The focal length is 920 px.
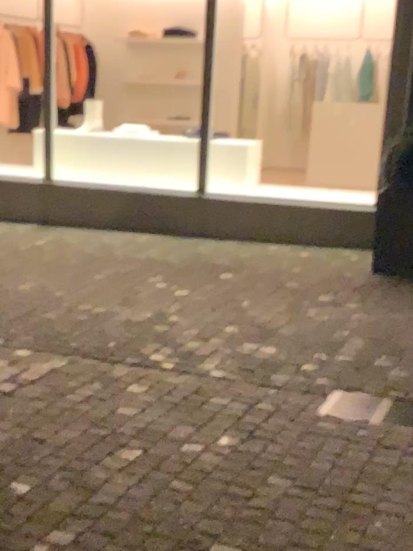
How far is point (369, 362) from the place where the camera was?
4.82 m

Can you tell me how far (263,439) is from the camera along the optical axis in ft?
12.1

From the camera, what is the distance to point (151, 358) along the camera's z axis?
15.6 ft

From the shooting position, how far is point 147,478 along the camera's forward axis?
10.7 feet

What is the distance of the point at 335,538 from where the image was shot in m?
2.87

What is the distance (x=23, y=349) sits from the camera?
4.78m

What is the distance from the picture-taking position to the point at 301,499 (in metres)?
3.15
